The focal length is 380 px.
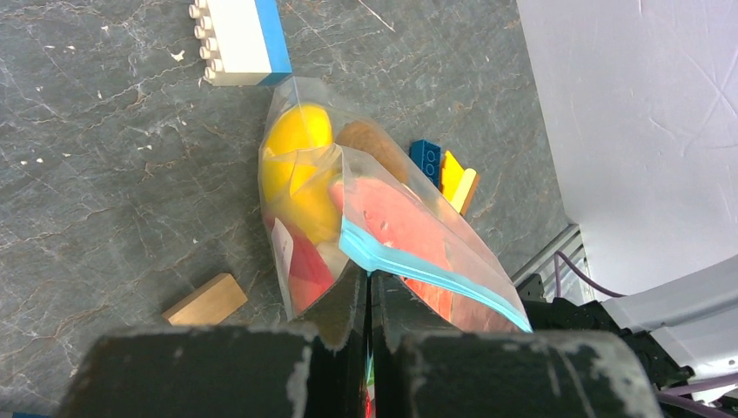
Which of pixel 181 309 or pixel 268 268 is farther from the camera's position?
pixel 268 268

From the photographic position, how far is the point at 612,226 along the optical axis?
0.699 m

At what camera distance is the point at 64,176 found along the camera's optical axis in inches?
9.29

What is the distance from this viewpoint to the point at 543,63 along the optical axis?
688mm

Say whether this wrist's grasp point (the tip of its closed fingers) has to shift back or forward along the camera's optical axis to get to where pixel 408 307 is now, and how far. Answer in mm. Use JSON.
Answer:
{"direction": "back", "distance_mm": 62}

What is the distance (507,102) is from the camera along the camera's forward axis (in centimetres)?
60.9

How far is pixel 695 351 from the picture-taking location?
0.363 metres

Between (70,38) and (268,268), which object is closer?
(70,38)

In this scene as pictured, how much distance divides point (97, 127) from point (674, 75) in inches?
28.92

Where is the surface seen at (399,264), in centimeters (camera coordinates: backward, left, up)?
(-12.2, -0.8, -1.8)

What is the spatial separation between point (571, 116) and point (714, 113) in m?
0.197

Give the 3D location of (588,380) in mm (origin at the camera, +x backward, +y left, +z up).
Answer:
(-31, -18, -14)

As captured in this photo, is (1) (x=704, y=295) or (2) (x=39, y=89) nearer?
(2) (x=39, y=89)

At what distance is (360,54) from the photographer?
0.409 meters

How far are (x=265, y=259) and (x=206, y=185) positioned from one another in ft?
0.251

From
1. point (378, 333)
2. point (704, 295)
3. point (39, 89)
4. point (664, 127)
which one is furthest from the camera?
point (664, 127)

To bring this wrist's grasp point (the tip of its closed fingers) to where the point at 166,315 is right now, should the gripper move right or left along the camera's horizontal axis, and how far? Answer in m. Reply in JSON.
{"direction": "left", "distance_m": 0.139}

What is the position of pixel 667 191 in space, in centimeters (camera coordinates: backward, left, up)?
(-62.0, -48.7, 3.1)

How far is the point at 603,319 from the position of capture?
436 millimetres

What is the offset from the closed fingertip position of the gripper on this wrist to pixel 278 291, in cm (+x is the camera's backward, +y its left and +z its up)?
(-17.5, 8.1, -5.1)

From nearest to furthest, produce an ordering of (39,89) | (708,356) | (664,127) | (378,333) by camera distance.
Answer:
(378,333), (39,89), (708,356), (664,127)

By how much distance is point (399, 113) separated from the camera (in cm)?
44.1

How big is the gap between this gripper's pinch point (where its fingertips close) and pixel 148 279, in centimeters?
19.5

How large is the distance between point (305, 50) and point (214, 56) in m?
0.103

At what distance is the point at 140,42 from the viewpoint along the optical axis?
270mm

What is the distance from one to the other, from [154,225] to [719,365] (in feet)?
1.658

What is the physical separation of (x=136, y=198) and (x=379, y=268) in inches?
8.70
